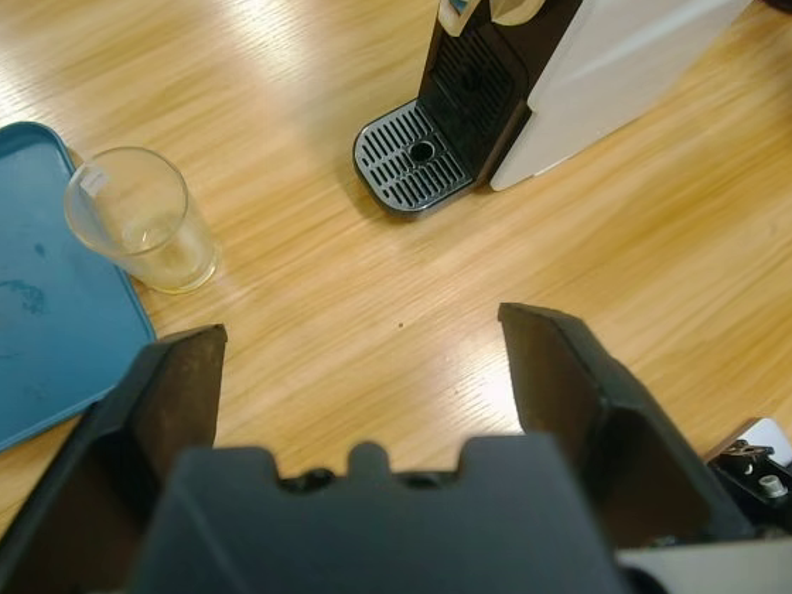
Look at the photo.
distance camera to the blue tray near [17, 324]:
32 cm
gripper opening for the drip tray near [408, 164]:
7 cm
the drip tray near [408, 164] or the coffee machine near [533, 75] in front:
The coffee machine
